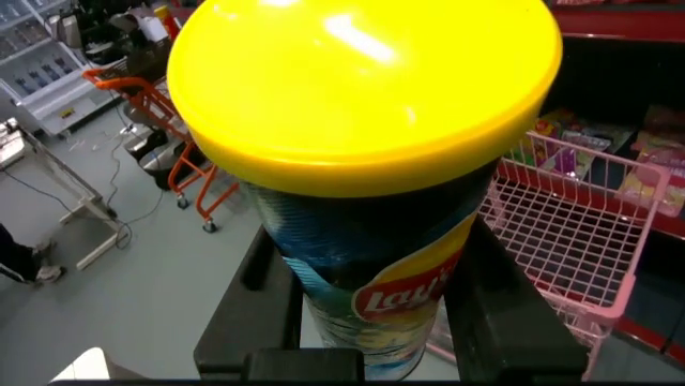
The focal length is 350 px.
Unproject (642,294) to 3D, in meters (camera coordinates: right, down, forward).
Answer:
(0.856, 0.265, 1.005)

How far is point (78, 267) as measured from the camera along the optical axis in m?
2.17

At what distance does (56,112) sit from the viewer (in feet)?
12.48

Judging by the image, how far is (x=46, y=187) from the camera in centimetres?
308.0

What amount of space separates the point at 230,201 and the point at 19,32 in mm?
3646

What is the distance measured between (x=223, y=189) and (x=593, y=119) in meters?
1.88

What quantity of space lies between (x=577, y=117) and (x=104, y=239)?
2.64 metres

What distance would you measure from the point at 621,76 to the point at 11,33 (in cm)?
520.1

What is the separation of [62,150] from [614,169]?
4808 millimetres

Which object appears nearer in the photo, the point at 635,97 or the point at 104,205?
the point at 635,97

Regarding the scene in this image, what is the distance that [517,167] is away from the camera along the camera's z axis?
0.91m

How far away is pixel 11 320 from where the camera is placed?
2.12 m

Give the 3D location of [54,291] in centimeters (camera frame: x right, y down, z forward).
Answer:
(-182.1, 55.4, 215.1)

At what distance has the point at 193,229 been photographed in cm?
201.8

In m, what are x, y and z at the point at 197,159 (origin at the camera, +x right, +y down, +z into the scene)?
(-0.948, -0.272, 2.219)

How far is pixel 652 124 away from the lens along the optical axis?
2.798 ft

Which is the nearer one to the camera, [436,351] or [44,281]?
[436,351]

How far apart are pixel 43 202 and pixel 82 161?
585mm

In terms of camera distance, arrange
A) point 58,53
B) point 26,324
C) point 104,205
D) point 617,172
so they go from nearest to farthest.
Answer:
point 617,172 → point 26,324 → point 104,205 → point 58,53

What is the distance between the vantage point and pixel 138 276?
1938mm

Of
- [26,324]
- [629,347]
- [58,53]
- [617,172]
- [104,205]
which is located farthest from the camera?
[58,53]

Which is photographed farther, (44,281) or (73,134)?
(73,134)

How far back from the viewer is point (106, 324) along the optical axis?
178.6cm
